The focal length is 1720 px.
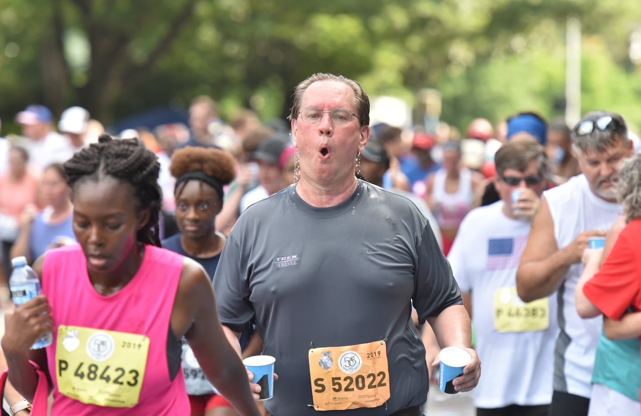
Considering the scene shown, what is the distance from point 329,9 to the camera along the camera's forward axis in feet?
131

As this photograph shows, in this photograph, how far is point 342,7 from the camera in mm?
40312

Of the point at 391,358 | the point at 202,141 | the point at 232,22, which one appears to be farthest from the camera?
the point at 232,22

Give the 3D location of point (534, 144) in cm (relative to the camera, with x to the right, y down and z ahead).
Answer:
(138, -41, 1103)

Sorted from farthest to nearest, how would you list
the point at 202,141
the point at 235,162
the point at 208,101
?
the point at 208,101 > the point at 202,141 > the point at 235,162

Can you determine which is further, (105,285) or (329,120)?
(329,120)

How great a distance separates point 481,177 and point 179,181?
12.5 metres

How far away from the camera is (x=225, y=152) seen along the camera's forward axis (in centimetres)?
1120

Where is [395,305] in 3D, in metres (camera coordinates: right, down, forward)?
(0.29, 0.38, 6.68)

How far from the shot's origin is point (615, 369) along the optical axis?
320 inches

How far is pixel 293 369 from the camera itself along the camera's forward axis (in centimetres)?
665

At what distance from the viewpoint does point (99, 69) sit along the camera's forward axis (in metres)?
43.7

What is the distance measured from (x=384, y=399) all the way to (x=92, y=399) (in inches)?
56.7

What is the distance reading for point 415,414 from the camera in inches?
265

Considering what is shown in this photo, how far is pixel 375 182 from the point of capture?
12.2m

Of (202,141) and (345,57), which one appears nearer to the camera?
(202,141)

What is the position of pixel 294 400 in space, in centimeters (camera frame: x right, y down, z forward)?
(-10, 75, 668)

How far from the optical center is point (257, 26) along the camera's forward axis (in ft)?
134

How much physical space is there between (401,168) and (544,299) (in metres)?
14.7

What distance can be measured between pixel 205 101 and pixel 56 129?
2098 centimetres

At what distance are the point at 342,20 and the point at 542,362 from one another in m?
40.1

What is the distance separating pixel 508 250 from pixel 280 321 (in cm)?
435

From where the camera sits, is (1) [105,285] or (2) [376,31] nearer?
(1) [105,285]
